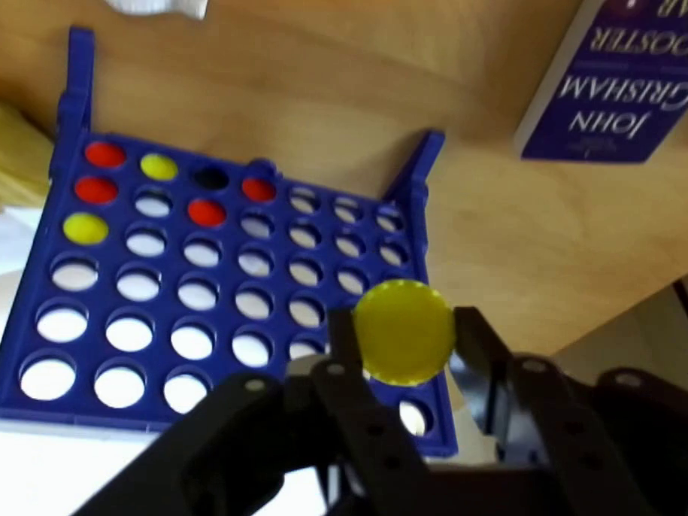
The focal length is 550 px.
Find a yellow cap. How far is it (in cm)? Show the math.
Position in the image: (401, 313)
Opposite edges: (397, 280), (414, 385)
Span in the image = sqrt((414 - 397)^2 + (385 - 280)^2) = 106 px
Real span: about 3.1 cm
Depth = focal length * real span / span in the image = 550 * 3.1 / 106 = 16.1 cm
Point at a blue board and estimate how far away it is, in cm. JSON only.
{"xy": [201, 253], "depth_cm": 34.3}
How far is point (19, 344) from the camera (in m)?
0.273
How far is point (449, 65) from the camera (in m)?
0.373
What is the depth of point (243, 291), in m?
0.340
